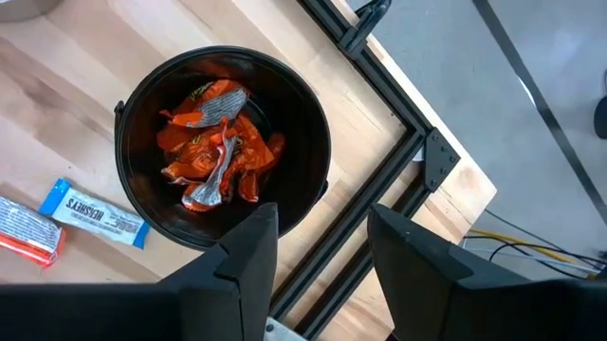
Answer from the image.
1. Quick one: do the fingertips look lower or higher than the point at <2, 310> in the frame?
higher
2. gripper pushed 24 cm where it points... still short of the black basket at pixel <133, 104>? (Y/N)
N
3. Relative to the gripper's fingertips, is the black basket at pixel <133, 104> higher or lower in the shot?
higher
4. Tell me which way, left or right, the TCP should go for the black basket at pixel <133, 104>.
left
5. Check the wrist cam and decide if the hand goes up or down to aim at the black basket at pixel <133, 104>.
up
